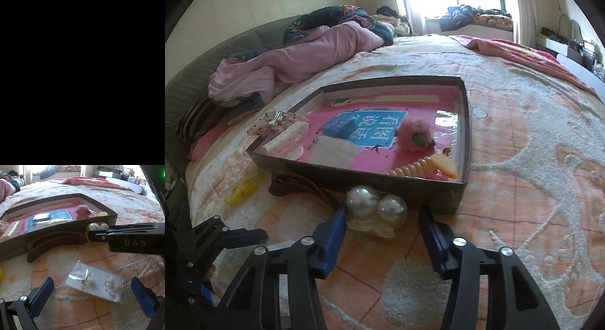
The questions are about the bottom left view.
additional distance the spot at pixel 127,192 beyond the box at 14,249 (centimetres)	61.1
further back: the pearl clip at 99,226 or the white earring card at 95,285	pearl clip
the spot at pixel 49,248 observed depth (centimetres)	15.2
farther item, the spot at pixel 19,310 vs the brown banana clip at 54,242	brown banana clip at 54,242
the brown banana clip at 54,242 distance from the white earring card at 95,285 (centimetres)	9.3
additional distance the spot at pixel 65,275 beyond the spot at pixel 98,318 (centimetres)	4.1
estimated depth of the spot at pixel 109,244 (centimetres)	9.5
